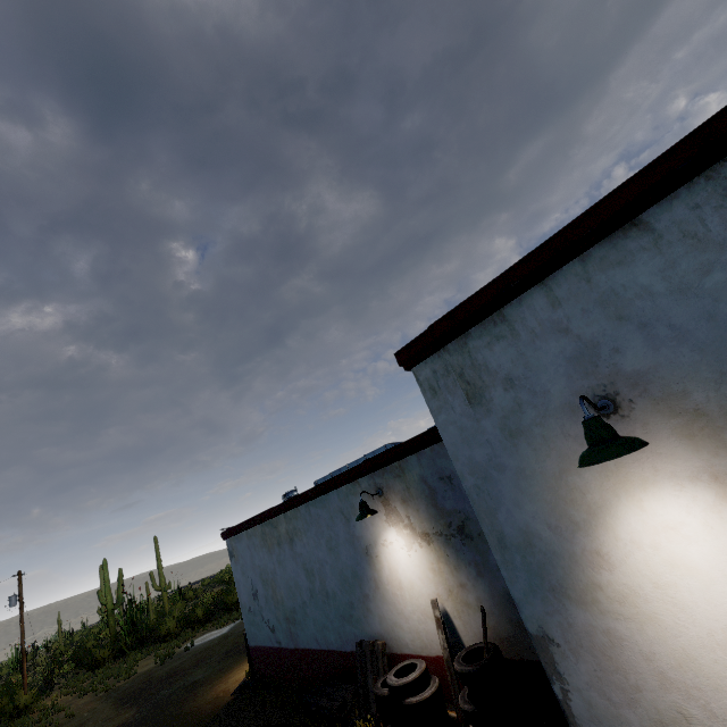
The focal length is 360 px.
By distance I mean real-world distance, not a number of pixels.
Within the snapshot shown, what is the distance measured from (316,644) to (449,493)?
5.94 metres

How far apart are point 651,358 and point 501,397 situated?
1226 millimetres

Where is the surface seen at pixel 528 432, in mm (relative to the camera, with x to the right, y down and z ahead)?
(1549, 644, 3406)

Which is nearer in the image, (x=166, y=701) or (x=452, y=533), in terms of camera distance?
(x=452, y=533)

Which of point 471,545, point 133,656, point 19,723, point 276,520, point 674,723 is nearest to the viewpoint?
point 674,723

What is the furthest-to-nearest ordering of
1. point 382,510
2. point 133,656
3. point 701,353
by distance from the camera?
point 133,656 > point 382,510 > point 701,353

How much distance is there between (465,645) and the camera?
579cm

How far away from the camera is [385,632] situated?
704cm

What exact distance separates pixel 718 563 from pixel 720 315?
1715mm

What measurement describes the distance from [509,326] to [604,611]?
253cm

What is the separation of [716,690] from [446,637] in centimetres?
417

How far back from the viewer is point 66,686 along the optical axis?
24.3m

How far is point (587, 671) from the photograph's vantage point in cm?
311

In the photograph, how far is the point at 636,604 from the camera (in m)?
2.85

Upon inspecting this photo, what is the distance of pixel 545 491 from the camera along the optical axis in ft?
10.9

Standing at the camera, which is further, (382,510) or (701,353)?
(382,510)

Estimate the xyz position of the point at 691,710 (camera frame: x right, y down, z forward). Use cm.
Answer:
(238, 252, 264)

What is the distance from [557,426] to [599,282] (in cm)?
127

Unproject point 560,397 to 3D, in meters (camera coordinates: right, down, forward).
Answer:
(1.73, 0.29, 3.20)

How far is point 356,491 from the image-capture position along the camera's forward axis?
7.52 m

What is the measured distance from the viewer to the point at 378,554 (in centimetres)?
711

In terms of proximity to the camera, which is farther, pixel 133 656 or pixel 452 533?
pixel 133 656

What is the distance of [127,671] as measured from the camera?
2077cm
